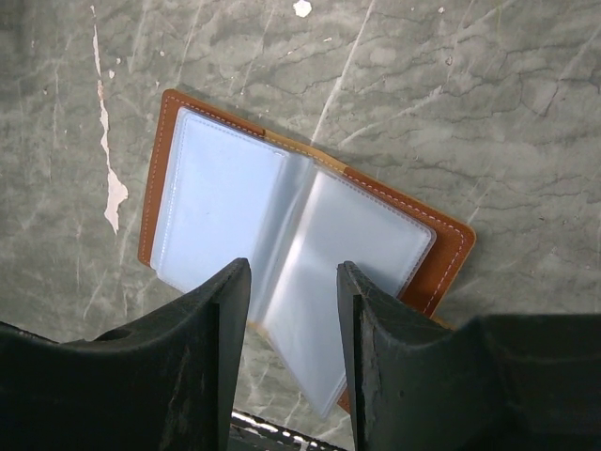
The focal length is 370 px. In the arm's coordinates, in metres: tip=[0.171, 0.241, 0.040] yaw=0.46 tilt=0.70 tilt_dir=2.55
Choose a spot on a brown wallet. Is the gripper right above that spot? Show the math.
Brown wallet: pixel (443, 260)
Spot straight below the gripper: (319, 246)
Error right in the image ≈ 0.054 m
Error up in the image ≈ 0.000 m
Image right, in the arm's axes = (cos(yaw), sin(yaw)) = (cos(0.46), sin(0.46)) = (0.896, 0.444)
Image up, in the arm's axes = (-sin(yaw), cos(yaw)) = (-0.444, 0.896)
Move = error right × image right + error up × image up = 0.054 × (0.896, 0.444) + 0.000 × (-0.444, 0.896) = (0.048, 0.024) m
Target = tip + move = (0.171, 0.241) + (0.048, 0.024) = (0.219, 0.265) m
Distance to move = √(0.048² + 0.024²) = 0.054 m
Lined up (within 0.02 m)? 0.054 ≥ 0.02, so no
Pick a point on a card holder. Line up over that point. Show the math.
Card holder: pixel (237, 190)
Spot straight below the gripper: (319, 246)
Error right in the image ≈ -0.039 m
Error up in the image ≈ 0.024 m
Image right, in the arm's axes = (cos(yaw), sin(yaw)) = (cos(0.46), sin(0.46)) = (0.896, 0.444)
Image up, in the arm's axes = (-sin(yaw), cos(yaw)) = (-0.444, 0.896)
Move = error right × image right + error up × image up = -0.039 × (0.896, 0.444) + 0.024 × (-0.444, 0.896) = (-0.046, 0.004) m
Target = tip + move = (0.171, 0.241) + (-0.046, 0.004) = (0.125, 0.245) m
Distance to move = √((-0.046)² + 0.004²) = 0.046 m
Lined up to begin with (within 0.02 m)? 0.046 ≥ 0.02, so no
